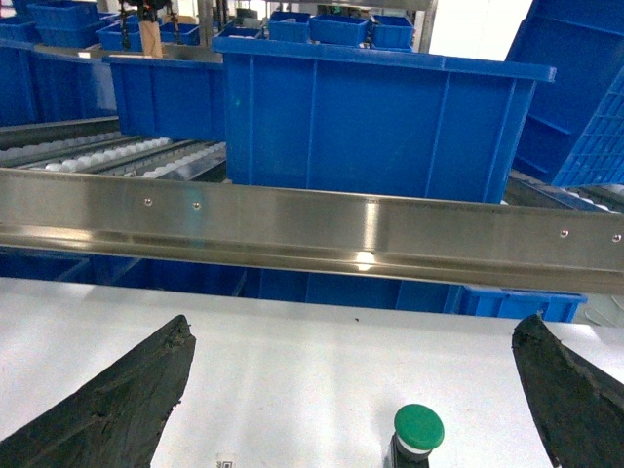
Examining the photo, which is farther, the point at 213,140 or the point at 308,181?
the point at 213,140

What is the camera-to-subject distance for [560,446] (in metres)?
0.084

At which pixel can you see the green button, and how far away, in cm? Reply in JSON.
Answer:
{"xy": [418, 429], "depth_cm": 29.2}

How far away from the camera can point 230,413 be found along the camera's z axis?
38.5cm

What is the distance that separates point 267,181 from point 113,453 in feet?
1.294

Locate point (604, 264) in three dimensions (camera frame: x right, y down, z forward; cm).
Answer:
(32.6, 2.7, 44.9)

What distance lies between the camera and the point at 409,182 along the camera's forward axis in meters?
0.443

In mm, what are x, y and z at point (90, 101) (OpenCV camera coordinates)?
(-611, -373, 1038)

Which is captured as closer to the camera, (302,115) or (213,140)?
(302,115)

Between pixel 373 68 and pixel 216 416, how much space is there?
0.378 meters

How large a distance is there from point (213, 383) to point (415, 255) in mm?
264

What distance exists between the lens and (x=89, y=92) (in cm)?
103.0

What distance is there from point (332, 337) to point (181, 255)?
0.208 metres

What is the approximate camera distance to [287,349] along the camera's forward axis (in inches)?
18.17

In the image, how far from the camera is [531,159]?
26.97 inches

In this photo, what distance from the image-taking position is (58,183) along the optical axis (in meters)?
0.441

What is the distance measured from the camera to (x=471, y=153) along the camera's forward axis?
426 mm
